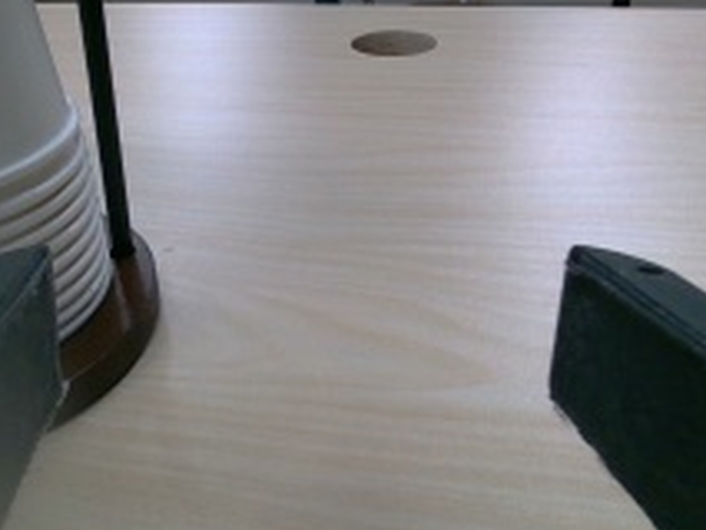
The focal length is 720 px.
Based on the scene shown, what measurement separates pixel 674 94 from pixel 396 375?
235 millimetres

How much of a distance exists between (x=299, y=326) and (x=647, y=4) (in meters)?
1.456

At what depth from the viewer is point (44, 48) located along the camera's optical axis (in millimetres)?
164

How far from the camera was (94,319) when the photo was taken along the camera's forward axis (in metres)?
0.187

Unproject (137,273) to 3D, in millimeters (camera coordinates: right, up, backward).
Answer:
(-64, -3, -208)

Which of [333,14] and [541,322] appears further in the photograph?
[333,14]

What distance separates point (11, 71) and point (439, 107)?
0.737 ft

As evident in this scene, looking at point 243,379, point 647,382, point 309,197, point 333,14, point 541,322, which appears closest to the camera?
point 647,382

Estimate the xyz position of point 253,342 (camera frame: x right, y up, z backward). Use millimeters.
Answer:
(-28, -22, -201)

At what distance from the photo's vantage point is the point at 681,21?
0.447m

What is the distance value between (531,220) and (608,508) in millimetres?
118

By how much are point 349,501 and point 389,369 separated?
44 mm

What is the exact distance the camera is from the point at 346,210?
263mm

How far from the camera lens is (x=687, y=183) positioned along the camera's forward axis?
280 mm

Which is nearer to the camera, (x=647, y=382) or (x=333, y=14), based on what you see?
(x=647, y=382)

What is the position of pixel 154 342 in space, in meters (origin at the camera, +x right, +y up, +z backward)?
(-0.057, -0.022, -0.200)

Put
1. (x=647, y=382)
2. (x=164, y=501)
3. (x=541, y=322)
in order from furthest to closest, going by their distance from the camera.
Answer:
(x=541, y=322), (x=164, y=501), (x=647, y=382)

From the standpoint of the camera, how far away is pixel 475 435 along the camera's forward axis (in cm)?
17.6

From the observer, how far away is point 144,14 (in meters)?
0.486

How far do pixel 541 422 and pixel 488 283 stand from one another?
0.186 feet

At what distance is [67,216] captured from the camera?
0.562 feet

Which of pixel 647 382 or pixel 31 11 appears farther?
pixel 31 11

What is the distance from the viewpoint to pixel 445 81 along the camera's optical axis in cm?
37.0
